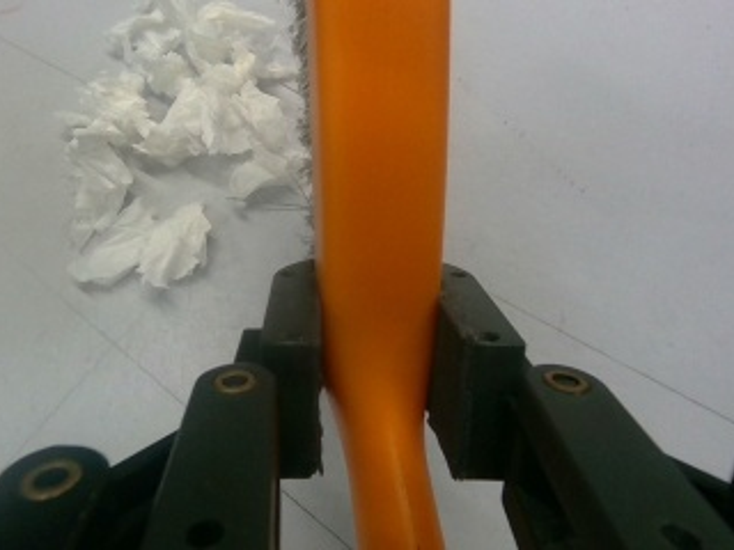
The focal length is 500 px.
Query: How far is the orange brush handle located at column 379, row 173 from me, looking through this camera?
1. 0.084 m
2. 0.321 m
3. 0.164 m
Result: 1
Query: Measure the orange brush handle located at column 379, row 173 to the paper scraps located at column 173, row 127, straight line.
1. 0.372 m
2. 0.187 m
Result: 2
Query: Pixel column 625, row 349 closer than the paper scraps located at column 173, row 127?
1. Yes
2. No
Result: 1
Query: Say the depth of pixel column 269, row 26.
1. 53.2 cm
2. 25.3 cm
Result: 2
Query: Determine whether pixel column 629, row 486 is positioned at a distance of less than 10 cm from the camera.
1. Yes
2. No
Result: 1
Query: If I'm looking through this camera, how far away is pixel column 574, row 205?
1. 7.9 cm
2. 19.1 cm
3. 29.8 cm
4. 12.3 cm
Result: 2
